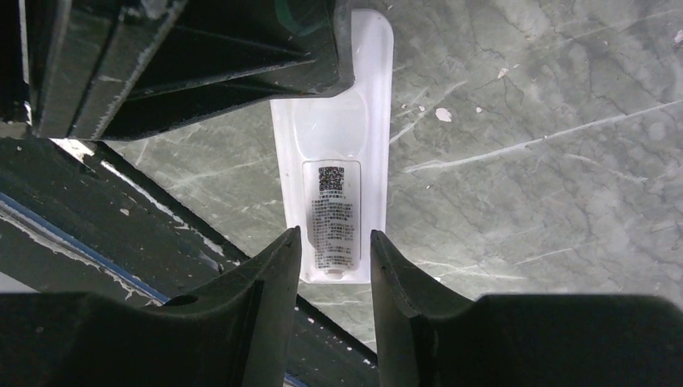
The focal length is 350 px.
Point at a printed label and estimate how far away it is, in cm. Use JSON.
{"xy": [331, 210], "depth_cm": 15.3}
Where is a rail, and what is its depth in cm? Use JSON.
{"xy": [121, 226], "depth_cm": 19.5}
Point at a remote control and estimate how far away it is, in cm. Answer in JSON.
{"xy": [334, 145], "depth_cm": 14.2}
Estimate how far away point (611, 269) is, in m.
0.205
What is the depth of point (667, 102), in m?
0.151
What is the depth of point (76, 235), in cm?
19.8
